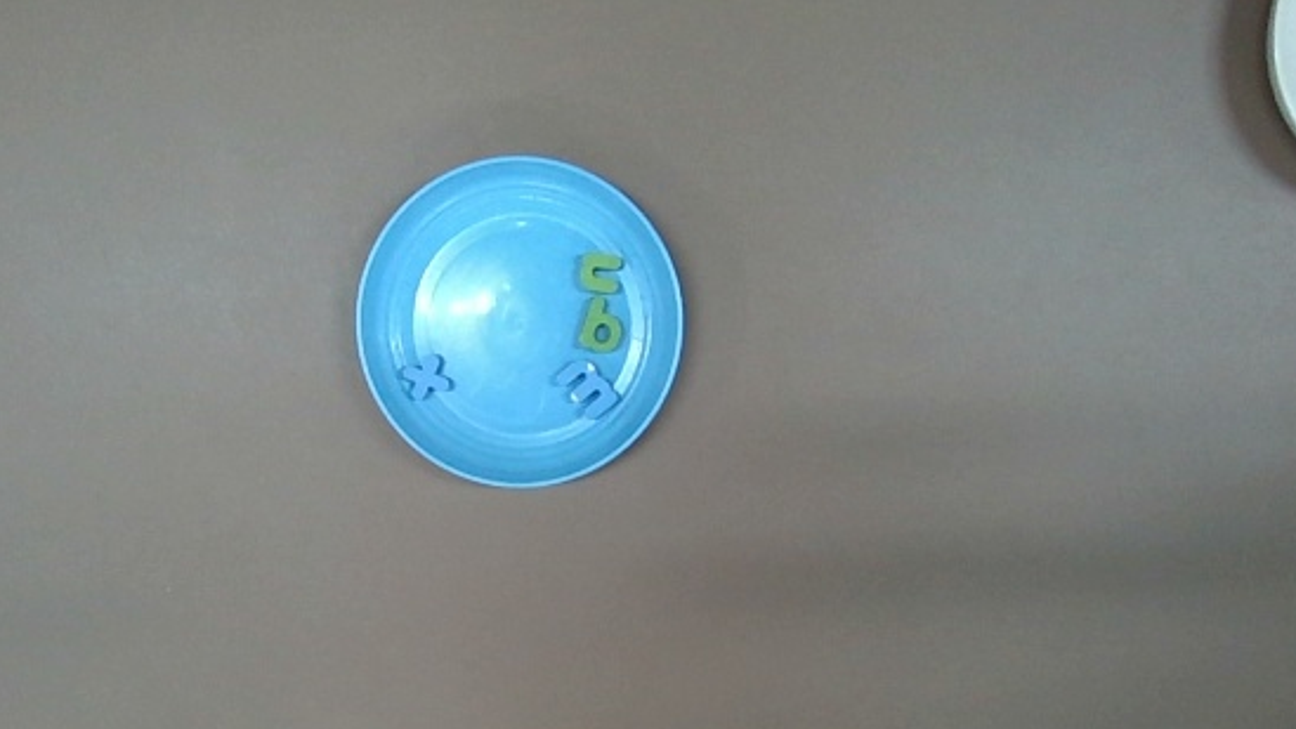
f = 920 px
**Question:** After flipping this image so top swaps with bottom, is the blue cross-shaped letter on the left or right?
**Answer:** left

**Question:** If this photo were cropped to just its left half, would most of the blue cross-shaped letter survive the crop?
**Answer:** yes

